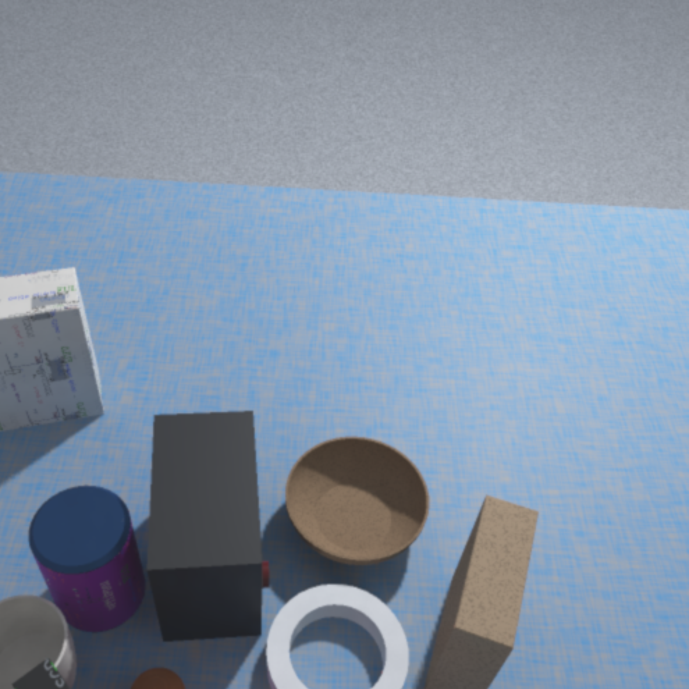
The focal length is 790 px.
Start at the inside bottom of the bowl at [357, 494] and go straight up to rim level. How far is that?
3.6 centimetres
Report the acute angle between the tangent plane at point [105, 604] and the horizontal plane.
90°
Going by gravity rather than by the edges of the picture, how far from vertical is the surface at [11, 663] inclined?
90°
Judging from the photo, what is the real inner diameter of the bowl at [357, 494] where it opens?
12.1 centimetres
